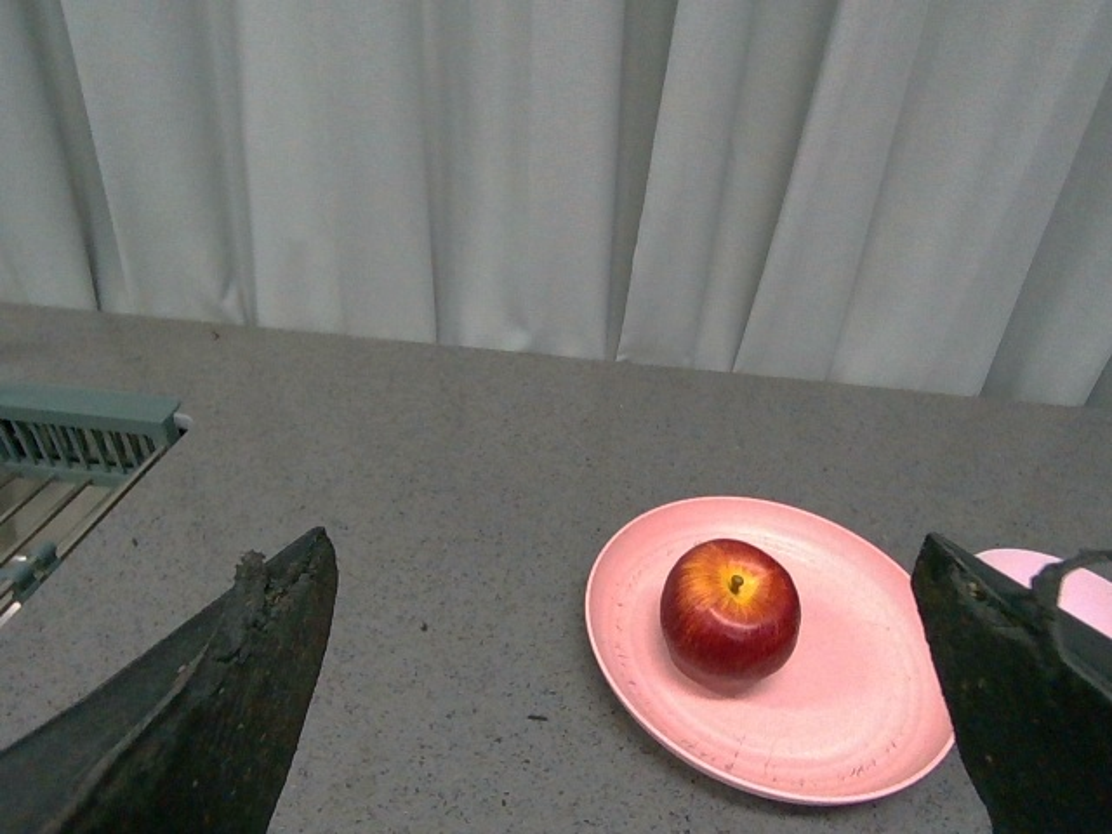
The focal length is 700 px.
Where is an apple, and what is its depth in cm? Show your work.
Position in the image: (732, 615)
Opposite edges: (695, 545), (761, 678)
Size in the image = √((761 - 695)² + (678 - 545)²) = 148 px
Actual size ≈ 8.0 cm
Distance from the camera = focal length · actual size / size in the image = 700 · 8.0 / 148 = 37.8 cm
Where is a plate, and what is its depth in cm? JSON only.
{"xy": [847, 725], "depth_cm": 39.4}
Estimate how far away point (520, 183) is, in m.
0.669
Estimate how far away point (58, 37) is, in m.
0.652
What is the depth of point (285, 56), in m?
0.626
